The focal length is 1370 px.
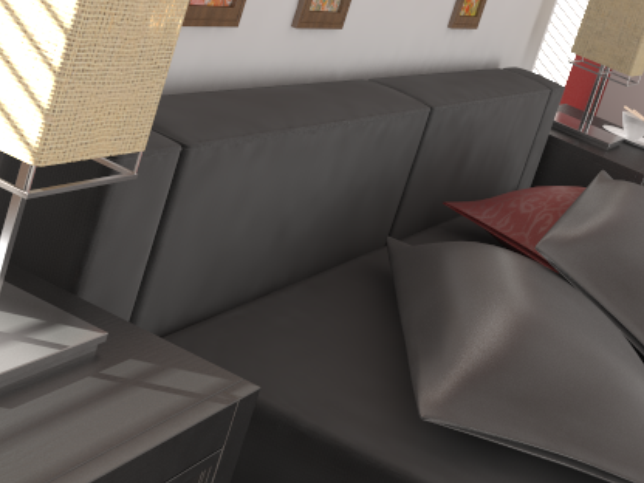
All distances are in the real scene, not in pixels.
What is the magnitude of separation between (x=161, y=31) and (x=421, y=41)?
5.58 feet

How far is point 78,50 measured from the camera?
45.7 inches

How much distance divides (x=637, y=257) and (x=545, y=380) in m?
0.54

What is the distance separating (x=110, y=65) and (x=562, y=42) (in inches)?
150

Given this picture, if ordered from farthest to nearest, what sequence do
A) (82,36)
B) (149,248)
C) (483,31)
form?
1. (483,31)
2. (149,248)
3. (82,36)

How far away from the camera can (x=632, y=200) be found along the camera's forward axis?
2441 mm

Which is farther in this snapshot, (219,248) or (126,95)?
(219,248)

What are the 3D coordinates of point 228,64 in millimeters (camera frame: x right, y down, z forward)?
(-142, -273, 2136)

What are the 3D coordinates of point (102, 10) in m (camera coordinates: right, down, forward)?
(-0.18, -0.19, 1.17)

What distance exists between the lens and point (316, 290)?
2.15 metres

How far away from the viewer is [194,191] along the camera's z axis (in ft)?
5.73

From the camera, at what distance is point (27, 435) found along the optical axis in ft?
3.94

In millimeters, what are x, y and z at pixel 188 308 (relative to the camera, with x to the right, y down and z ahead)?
(-177, 90, 1878)

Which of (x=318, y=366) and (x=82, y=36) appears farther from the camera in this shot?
(x=318, y=366)

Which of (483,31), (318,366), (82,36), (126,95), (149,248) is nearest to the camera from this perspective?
(82,36)

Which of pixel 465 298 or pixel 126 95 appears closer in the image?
pixel 126 95

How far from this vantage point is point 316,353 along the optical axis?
1906 millimetres

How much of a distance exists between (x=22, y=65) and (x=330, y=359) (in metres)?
0.83

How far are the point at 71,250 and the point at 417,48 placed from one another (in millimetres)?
1474

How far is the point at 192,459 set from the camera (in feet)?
4.43

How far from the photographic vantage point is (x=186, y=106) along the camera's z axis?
184 cm

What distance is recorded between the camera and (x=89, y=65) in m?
1.19

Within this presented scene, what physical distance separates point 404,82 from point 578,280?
65cm
